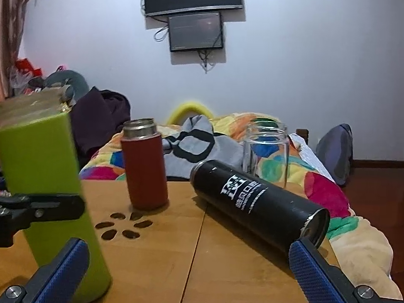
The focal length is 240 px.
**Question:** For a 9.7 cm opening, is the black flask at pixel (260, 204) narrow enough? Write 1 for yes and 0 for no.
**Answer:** 1

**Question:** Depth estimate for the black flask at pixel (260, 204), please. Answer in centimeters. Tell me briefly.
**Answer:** 24.1 cm or so.

